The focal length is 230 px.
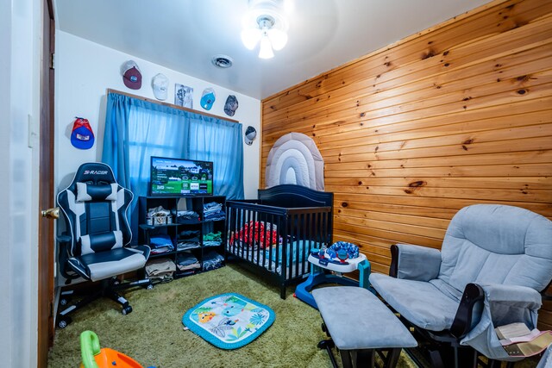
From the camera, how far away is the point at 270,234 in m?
2.34

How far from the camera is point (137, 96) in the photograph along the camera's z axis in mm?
2643

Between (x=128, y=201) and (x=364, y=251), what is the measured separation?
100 inches

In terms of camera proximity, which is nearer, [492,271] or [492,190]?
[492,271]

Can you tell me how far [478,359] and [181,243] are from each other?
2.70m

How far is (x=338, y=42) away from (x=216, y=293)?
2765mm

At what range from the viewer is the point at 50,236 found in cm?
147

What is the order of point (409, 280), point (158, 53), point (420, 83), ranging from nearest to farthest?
point (409, 280) < point (420, 83) < point (158, 53)

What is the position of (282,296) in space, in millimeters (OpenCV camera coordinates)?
(62, 1072, 2182)

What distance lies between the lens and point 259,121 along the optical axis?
387 centimetres

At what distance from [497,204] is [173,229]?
3107mm

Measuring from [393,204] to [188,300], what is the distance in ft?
7.07

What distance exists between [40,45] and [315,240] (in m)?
2.45

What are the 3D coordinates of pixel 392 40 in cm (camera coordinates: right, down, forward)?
(115, -141, 224)

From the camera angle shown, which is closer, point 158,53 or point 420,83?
point 420,83

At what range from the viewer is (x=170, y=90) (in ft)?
9.52

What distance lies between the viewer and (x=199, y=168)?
2.96 meters

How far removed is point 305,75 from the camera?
9.77 feet

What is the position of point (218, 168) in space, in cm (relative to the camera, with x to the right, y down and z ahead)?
(-84, -23, 335)

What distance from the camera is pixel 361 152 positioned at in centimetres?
249

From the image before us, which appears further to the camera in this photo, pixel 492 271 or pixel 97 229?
pixel 97 229

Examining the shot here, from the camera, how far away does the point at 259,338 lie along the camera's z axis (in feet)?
5.35

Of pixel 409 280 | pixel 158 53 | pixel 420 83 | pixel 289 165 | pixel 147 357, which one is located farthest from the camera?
pixel 289 165
